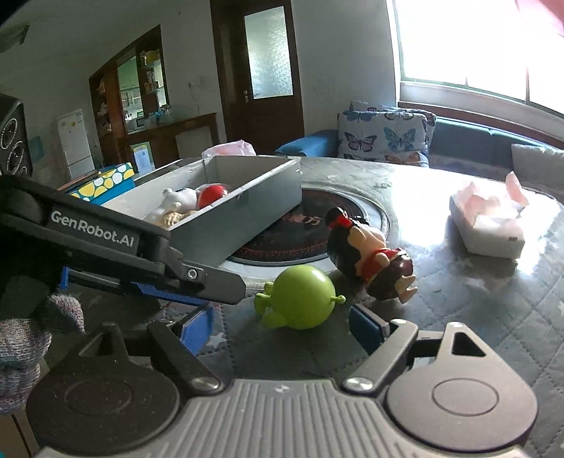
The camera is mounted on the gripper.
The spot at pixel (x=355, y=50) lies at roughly 152.0 cm from the camera.
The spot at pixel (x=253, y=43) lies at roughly 210.3 cm from the camera.
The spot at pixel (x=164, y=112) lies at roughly 241.9 cm from the camera.
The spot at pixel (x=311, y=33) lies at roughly 157.4 cm from the camera.
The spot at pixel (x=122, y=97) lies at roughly 328.0 cm from the camera.
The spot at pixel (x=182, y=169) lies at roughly 42.2 cm from the camera.
